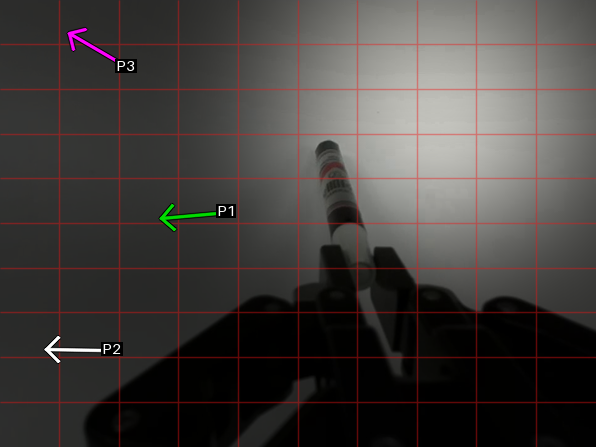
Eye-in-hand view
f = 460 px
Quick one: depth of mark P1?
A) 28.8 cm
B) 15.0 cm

A)

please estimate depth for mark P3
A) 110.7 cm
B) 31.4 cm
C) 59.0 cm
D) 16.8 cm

B)

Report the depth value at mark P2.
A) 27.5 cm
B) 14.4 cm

A)

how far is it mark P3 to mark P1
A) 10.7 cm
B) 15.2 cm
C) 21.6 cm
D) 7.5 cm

B)

